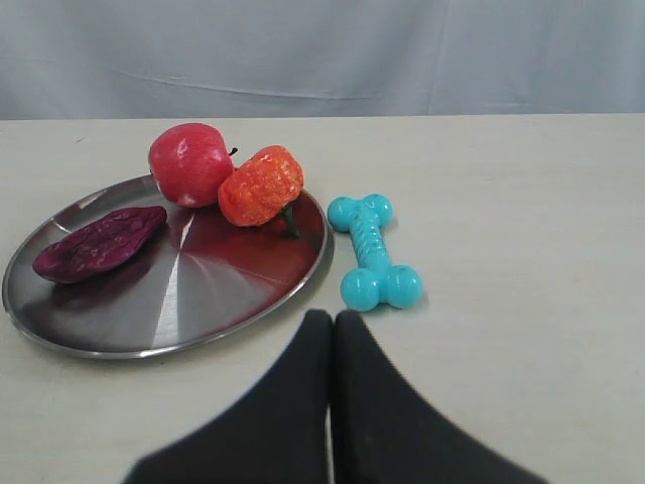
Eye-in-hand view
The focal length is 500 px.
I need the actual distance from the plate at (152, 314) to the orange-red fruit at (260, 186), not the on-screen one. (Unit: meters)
approx. 0.138 m

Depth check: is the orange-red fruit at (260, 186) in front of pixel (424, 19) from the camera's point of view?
yes

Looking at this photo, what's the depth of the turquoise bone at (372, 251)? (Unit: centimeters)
approx. 38.9 cm

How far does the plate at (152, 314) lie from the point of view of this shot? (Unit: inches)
approx. 15.0 in

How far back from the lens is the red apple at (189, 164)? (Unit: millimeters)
approx. 460 mm

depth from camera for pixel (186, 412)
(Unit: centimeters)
approx. 31.0 cm

